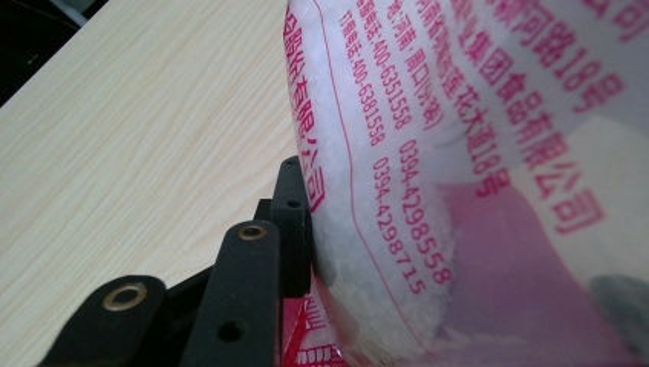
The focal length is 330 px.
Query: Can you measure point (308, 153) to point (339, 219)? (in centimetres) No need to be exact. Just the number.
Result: 2
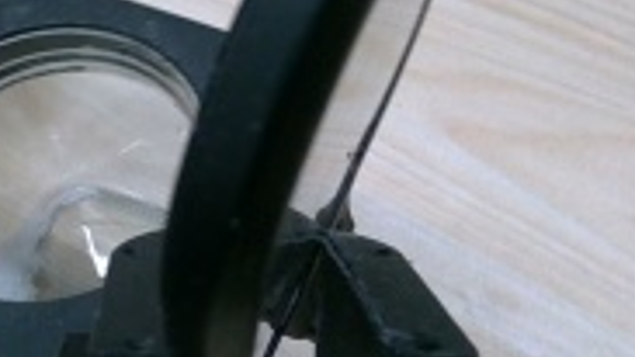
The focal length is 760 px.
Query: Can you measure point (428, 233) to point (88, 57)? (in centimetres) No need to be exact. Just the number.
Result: 11
